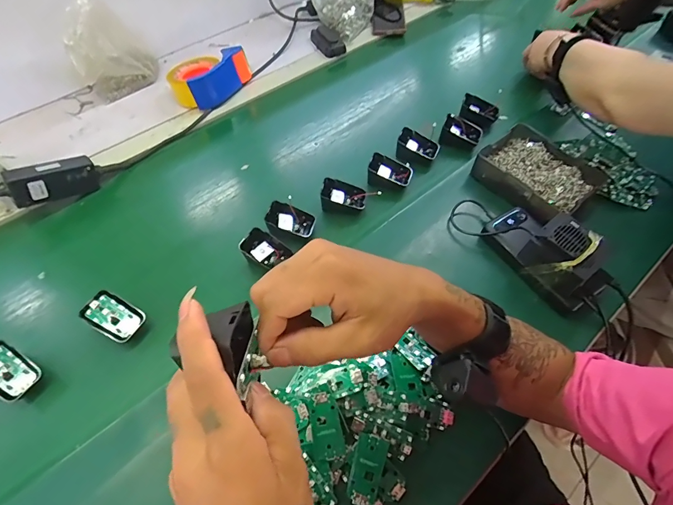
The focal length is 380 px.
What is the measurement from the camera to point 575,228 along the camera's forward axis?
46.3cm

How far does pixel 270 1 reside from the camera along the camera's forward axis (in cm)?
90.6

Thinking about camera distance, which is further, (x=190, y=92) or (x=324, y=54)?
(x=324, y=54)

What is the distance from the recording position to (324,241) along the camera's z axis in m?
0.24

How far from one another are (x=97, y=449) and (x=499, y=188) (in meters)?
0.64

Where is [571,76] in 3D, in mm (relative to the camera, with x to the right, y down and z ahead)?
(366, -274, 589)

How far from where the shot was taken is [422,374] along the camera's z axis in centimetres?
43.0

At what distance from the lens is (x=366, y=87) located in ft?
2.90

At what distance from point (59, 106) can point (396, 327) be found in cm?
88.5

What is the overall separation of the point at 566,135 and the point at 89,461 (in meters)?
0.84

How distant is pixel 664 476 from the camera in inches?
10.62

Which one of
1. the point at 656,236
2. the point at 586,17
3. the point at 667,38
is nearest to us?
the point at 656,236

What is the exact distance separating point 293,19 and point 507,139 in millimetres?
614

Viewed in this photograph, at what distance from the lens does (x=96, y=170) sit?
0.62 meters

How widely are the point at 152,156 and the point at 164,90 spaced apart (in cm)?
17.4

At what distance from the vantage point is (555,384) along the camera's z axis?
0.35 metres

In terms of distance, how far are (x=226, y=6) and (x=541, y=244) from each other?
948 millimetres

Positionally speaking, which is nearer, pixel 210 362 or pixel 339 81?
pixel 210 362

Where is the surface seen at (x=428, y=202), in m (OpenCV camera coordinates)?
(0.147, -0.080, 0.603)

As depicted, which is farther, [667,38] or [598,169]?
[667,38]

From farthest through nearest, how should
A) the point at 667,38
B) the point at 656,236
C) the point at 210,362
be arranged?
1. the point at 667,38
2. the point at 656,236
3. the point at 210,362

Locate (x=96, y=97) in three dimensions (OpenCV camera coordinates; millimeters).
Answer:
(-502, -324, 788)

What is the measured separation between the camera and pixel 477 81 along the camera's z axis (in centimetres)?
94.5
